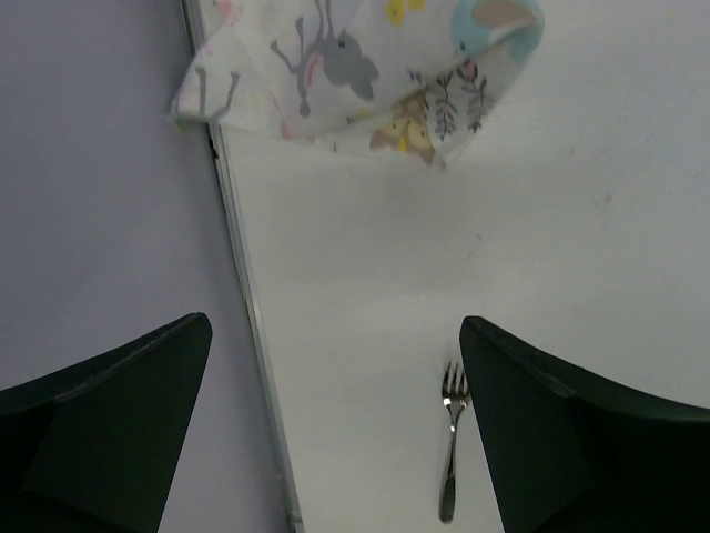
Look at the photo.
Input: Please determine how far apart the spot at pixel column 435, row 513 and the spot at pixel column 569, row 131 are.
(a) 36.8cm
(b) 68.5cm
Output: a
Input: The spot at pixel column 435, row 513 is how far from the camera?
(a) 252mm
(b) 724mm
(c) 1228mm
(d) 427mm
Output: d
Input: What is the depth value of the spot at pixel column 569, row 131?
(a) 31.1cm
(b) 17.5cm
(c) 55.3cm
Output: a
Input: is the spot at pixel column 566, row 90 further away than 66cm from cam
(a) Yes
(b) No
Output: b
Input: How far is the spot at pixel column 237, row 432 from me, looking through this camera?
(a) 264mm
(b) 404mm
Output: b
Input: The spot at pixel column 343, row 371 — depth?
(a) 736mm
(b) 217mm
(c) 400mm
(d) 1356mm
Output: c
